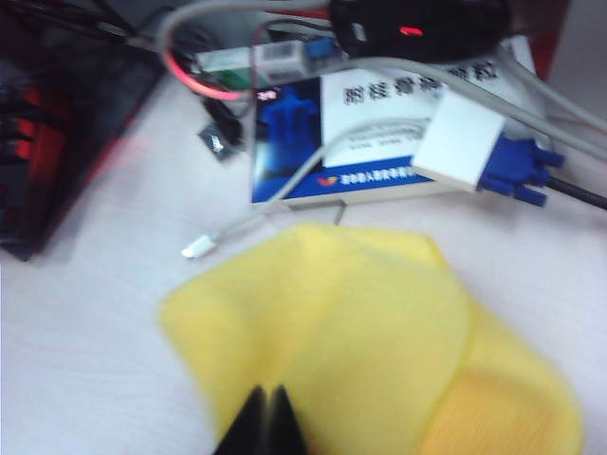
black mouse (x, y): (x=416, y=24)
